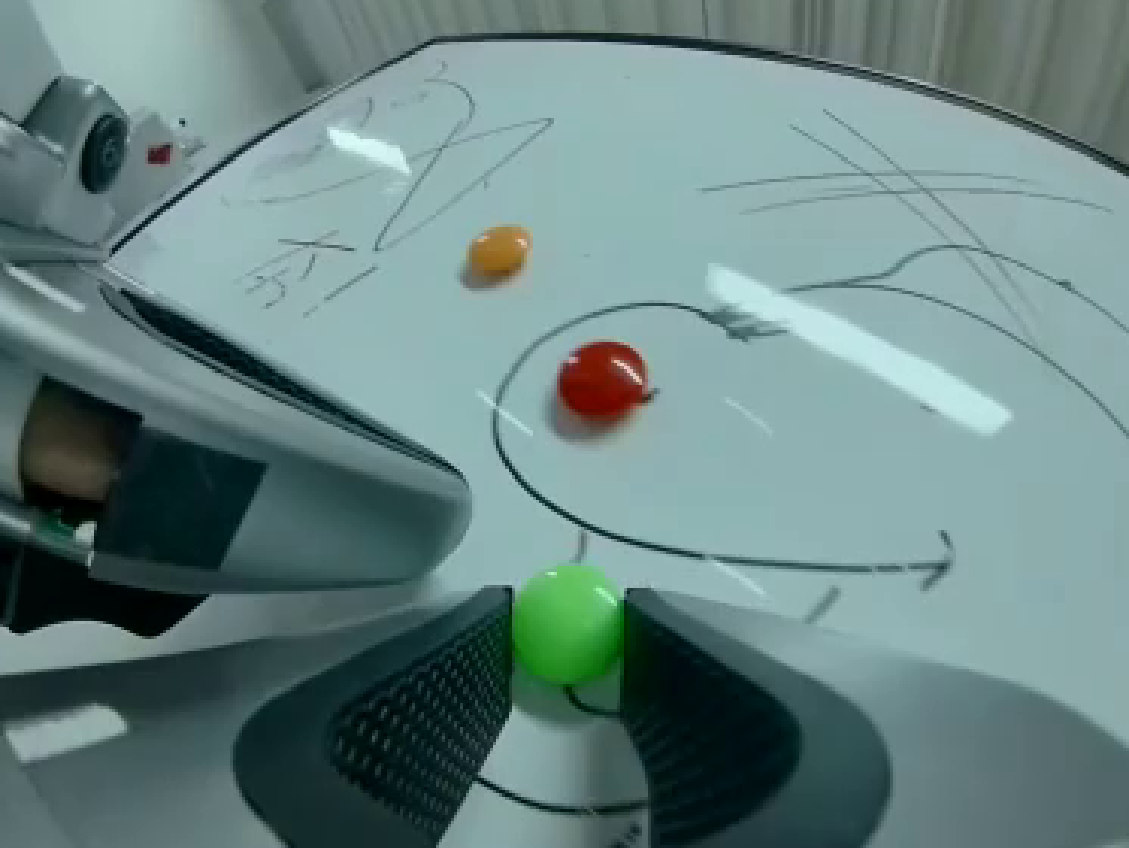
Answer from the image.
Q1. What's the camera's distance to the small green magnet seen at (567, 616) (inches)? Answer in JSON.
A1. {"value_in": 4.0}

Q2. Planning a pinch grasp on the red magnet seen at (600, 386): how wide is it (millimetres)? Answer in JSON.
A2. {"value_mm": 29}

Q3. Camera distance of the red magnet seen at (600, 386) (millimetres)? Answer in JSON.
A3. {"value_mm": 139}

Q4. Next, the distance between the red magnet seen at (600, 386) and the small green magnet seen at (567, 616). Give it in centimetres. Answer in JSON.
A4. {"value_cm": 6.7}

